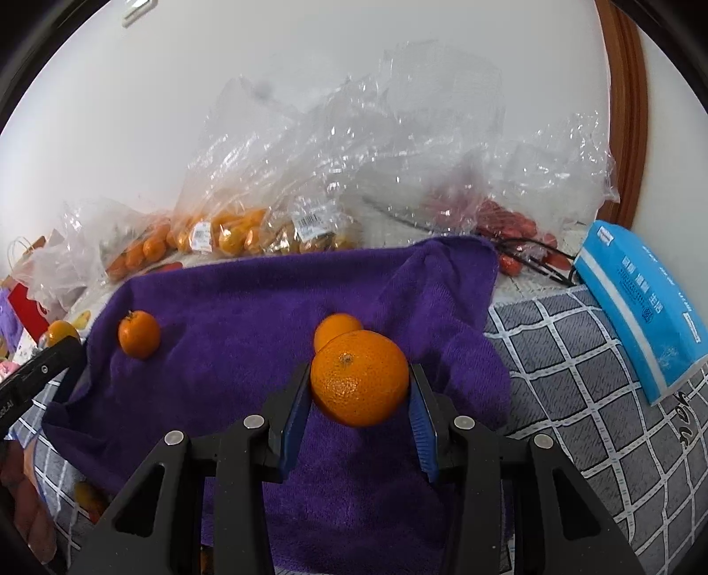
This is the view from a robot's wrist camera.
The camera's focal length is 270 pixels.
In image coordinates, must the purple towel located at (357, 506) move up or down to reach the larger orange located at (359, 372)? Up.
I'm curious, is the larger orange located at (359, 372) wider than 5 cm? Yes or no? No.
